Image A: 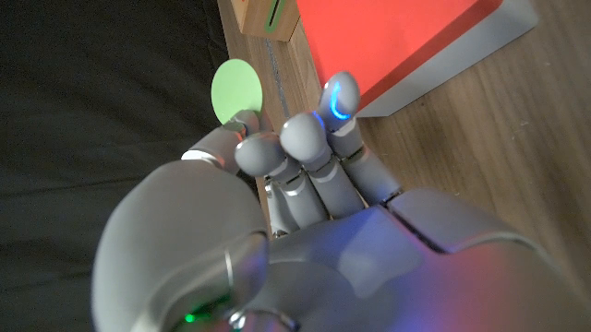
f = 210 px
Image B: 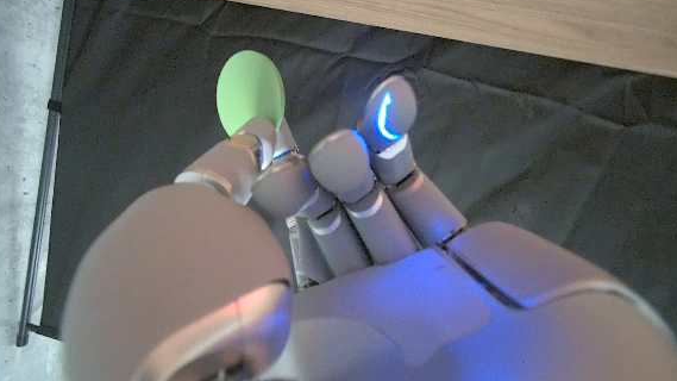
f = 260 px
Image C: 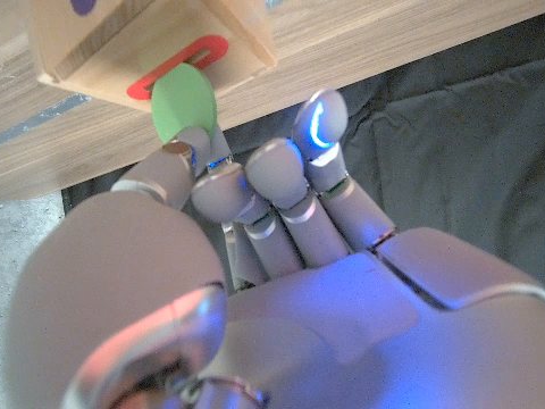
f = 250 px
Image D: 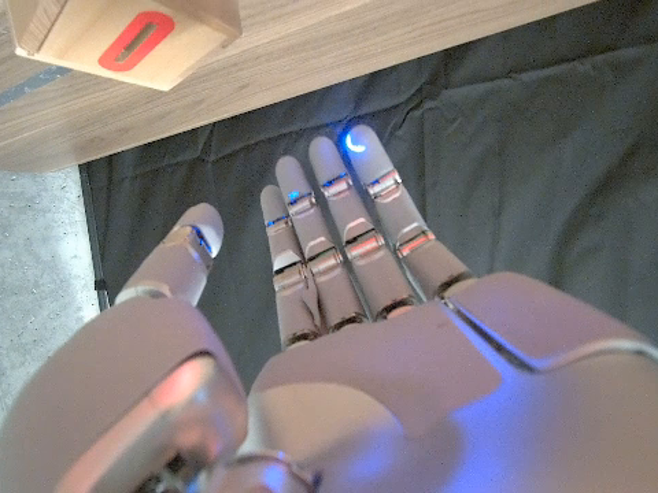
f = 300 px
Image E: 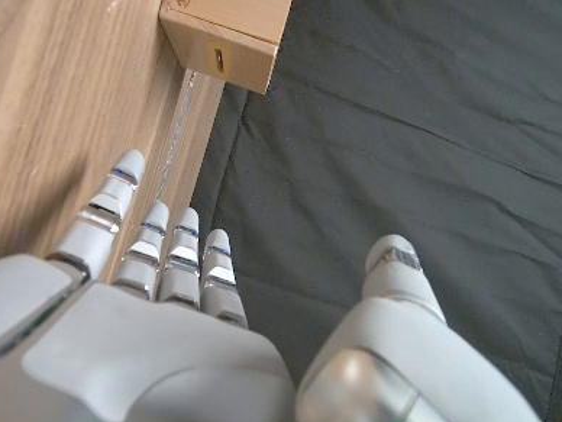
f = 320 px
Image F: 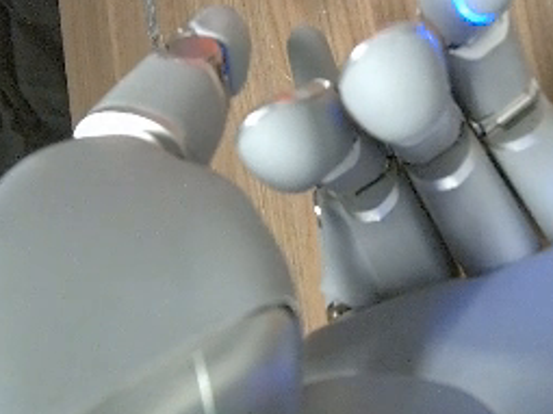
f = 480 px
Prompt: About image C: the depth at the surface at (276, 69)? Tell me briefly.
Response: Close to 35.0 centimetres.

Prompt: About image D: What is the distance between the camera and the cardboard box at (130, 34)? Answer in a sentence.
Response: It's roughly 16.6 centimetres from the lens.

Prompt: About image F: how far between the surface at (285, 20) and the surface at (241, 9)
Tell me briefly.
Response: Roughly 4.8 centimetres in a straight line.

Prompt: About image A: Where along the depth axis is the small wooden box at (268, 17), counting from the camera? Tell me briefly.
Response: 32.5 centimetres.

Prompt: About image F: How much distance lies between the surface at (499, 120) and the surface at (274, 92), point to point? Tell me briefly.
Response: roughly 20.8 centimetres

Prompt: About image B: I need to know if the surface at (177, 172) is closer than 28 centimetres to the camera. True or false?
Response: False

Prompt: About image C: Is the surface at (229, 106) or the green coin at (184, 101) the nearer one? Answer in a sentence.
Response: That's the green coin at (184, 101).

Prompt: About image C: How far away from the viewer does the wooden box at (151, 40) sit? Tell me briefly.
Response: Maybe 11.1 centimetres.

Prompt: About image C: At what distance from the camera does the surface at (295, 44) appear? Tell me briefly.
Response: About 30.9 centimetres from the camera.

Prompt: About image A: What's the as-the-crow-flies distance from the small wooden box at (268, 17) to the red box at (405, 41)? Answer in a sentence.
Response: I'd say 27.3 centimetres.

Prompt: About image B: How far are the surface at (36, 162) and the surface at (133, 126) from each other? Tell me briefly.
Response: About 29.0 centimetres, straight-line.

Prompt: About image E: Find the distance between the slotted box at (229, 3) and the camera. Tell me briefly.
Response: Depth: 23.2 centimetres.

